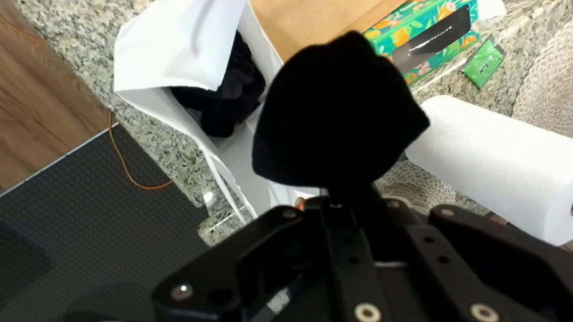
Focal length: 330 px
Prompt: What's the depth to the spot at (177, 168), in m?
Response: 0.634

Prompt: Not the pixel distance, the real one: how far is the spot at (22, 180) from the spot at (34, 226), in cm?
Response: 22.5

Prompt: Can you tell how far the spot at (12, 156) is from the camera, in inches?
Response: 50.6

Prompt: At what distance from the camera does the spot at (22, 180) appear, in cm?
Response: 133.8

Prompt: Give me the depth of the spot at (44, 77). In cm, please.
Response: 121.1

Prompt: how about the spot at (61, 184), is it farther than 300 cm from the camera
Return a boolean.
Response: False

